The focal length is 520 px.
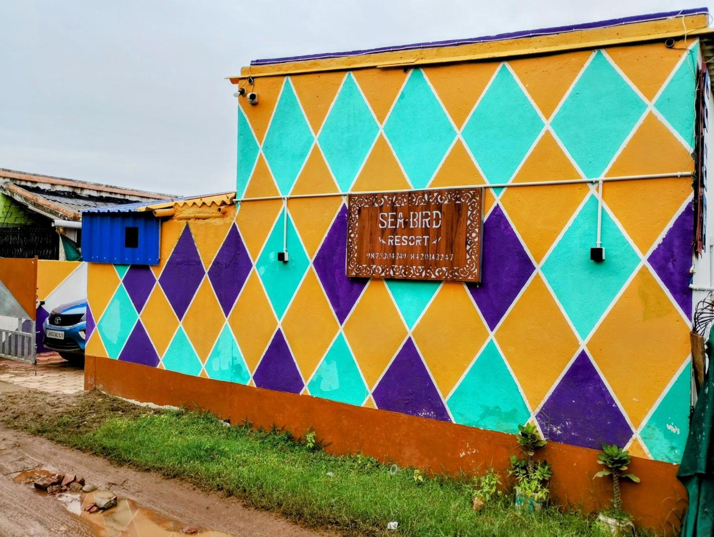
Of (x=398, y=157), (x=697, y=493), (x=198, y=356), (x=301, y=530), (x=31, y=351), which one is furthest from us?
(x=31, y=351)

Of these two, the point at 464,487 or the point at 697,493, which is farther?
the point at 464,487

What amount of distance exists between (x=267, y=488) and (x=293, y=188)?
320 cm

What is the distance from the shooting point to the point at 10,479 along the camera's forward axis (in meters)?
5.08

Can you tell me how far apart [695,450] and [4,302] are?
458 inches

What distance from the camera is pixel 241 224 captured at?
252 inches

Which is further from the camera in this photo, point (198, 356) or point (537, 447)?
point (198, 356)

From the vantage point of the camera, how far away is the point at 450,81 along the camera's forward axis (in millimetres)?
4996

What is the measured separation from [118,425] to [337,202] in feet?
12.6

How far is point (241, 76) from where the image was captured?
6379 mm

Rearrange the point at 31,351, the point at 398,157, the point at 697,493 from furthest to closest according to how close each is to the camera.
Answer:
1. the point at 31,351
2. the point at 398,157
3. the point at 697,493

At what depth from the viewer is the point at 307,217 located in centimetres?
586

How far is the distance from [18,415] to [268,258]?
4.14 metres

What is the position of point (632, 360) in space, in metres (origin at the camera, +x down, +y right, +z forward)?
(0.73, 2.17, 4.08)

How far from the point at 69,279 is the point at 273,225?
6.70 meters

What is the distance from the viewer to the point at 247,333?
6297 millimetres

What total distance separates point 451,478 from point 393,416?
2.63ft

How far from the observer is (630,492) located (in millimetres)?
4012

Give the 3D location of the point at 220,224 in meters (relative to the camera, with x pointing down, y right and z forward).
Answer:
(-0.57, -1.75, 6.61)

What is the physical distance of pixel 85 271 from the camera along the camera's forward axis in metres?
10.8

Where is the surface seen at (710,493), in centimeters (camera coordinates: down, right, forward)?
(147, 232, 339)

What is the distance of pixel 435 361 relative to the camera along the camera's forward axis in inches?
196

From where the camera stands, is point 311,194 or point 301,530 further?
point 311,194
